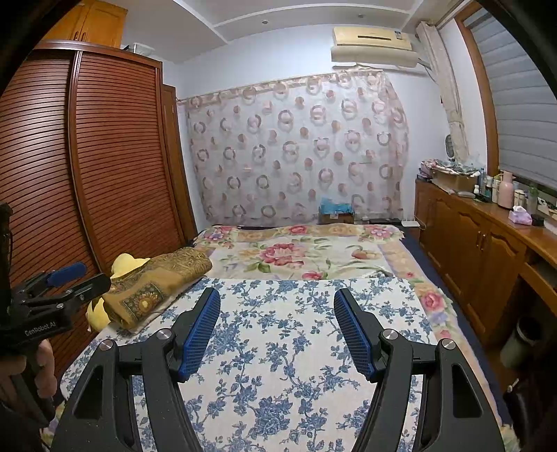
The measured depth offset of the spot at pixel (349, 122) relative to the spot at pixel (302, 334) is 1.44 m.
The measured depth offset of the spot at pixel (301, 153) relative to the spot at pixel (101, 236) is 1.24 m.
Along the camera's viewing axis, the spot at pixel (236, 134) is 2.06 m out.
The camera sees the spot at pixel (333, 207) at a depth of 2.08 m.
